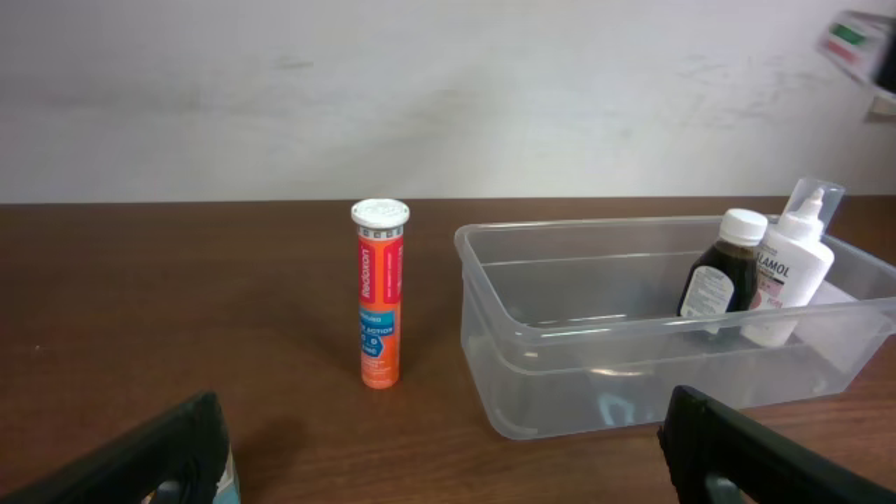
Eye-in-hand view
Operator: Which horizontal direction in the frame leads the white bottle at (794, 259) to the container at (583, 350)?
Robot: left
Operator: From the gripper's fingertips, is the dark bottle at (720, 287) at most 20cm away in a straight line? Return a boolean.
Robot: false
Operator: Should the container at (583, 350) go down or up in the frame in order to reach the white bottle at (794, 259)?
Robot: up
